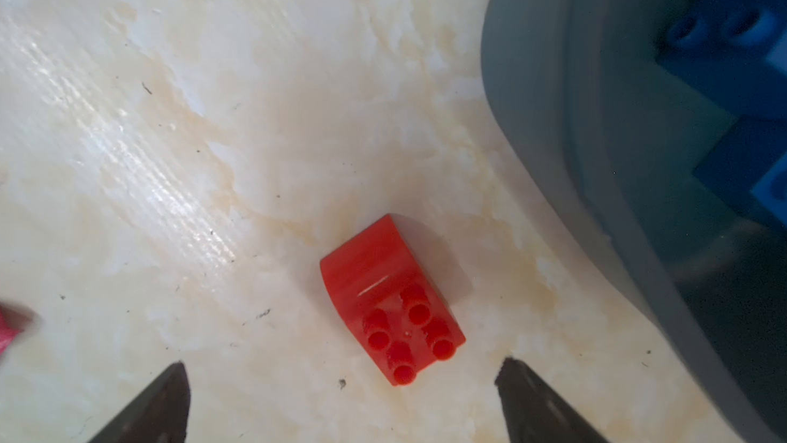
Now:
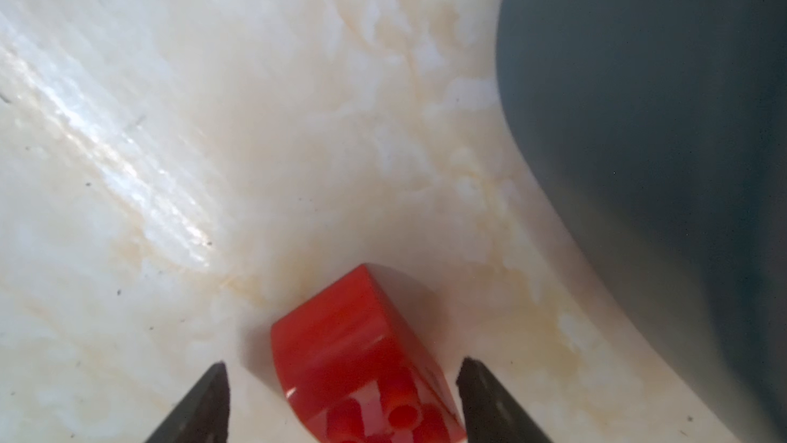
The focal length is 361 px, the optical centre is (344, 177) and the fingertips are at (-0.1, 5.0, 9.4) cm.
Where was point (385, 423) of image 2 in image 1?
[405, 323]
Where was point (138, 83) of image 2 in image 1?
[237, 80]
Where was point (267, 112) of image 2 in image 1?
[323, 101]
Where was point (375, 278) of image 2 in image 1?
[397, 224]
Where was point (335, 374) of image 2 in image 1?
[369, 288]
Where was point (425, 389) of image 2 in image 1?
[435, 302]
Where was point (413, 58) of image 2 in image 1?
[424, 63]
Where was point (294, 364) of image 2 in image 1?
[339, 282]
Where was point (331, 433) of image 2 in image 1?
[367, 329]
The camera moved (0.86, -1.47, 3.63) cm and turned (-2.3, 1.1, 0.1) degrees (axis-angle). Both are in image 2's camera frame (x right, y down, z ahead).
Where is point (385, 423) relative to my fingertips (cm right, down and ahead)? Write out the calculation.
Match in image 1: (405, 323)
Lens distortion: small
Corrected for the turn = (405, 323) rotated by (2.3, -1.1, -0.1) degrees = (397, 306)
Parallax in y = 306 − 423 = -117 px
Pixels from centre = 306 − 177 = 129 px
Depth = (focal length × move down − pixels from centre × move ahead) ÷ parallax = (361 × (-1.47) − 129 × 3.63) ÷ (-117) = (-530.67 − 468.27) ÷ (-117) = -998.94 ÷ (-117) = 8.5 cm
Right of the camera ≈ 1.0 cm
Down from the camera ≈ 5.5 cm
Offset = (right, down, depth) − fingertips = (1.0, 5.5, 8.5) − (-0.1, 5.0, 9.4) = (1.1, 0.5, -0.9) cm
If I closed now, would that point be between the fingertips? yes
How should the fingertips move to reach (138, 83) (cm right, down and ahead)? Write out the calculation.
Match in image 1: (237, 80)
Lens distortion: small
Corrected for the turn = (237, 80) rotated by (2.3, -1.1, -0.1) degrees = (228, 64)
Parallax in x = 228 − 138 = 90 px
Pixels from centre = 228 − 344 = -116 px
Depth = (focal length × move right − pixels from centre × move ahead) ÷ parallax = (361 × 0.86 − (-116) × 3.63) ÷ 90 = (310.46 − (-421.08)) ÷ 90 = 731.54 ÷ 90 = 8.1 cm
Right of the camera = (x − centre x) × depth ÷ focal length = (138 − 344) × 8.1 ÷ 361 = -4.6 cm
Down from the camera = (y − centre y) × depth ÷ focal length = (83 − 177) × 8.1 ÷ 361 = -2.1 cm
Offset = (right, down, depth) − fingertips = (-4.6, -2.1, 8.1) − (-0.1, 5.0, 9.4) = (-4.5, -7.1, -1.3) cm
If I closed now, would that point be between the fingertips? no
